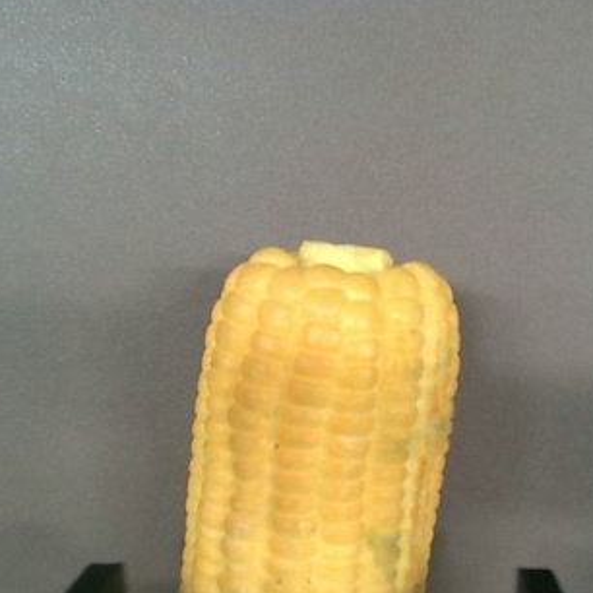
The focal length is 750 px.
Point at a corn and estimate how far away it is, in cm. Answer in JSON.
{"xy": [330, 345], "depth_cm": 13.4}
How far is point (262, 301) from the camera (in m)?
0.137
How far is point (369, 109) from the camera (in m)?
0.169
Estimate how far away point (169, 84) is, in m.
0.167
